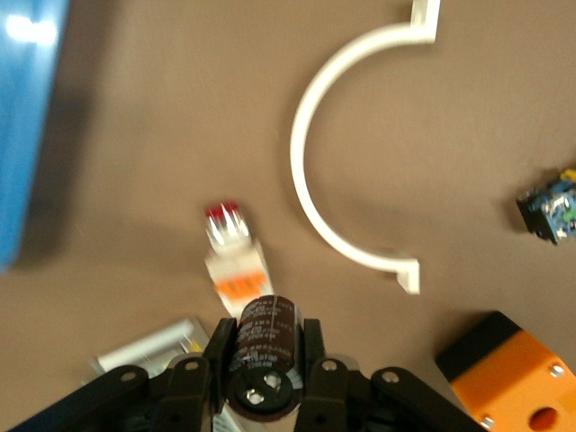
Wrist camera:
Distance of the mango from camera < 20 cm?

Mango not visible.

is point [174, 52] more distant from the lens than point [408, 358]

Nope.

The white-orange indicator light is how far from the camera?

23.9 cm.

Point [419, 49] is how far from the camera?

23.4 cm.

